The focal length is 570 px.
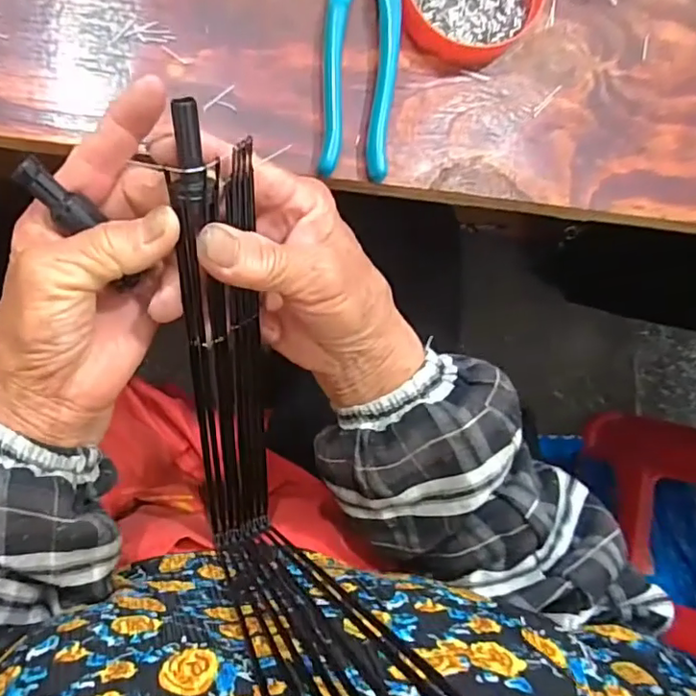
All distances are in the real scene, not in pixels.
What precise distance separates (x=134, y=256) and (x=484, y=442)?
0.19m

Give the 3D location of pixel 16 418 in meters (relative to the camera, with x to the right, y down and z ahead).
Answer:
(-0.145, 0.031, 0.226)

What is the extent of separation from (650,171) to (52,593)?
40.8 cm

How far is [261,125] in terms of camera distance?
0.32 meters

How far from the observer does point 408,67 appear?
33.7 cm

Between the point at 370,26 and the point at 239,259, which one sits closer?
the point at 239,259

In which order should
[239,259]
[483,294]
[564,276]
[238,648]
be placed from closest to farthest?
[238,648]
[239,259]
[564,276]
[483,294]

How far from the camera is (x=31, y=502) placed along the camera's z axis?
0.700 feet

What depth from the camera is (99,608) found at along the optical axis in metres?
0.21

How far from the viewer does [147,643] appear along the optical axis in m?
0.19

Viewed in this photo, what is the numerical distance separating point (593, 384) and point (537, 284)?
0.24m

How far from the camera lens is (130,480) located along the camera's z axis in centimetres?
44.9

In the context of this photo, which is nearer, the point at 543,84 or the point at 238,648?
the point at 238,648

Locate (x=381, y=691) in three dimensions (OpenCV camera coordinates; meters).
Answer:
(0.011, 0.119, 0.193)

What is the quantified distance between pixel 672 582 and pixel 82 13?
1441mm

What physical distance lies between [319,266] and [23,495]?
0.16 metres

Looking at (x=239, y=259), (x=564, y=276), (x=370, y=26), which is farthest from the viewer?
(x=564, y=276)

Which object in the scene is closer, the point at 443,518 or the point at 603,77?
the point at 443,518

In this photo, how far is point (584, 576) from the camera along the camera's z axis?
11.58 inches

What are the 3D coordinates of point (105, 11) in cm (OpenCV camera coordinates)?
(-13.0, -17.7, 29.4)

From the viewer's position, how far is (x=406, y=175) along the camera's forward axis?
1.081 feet

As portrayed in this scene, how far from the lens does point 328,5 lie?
0.32 meters

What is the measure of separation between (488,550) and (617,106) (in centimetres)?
26.7
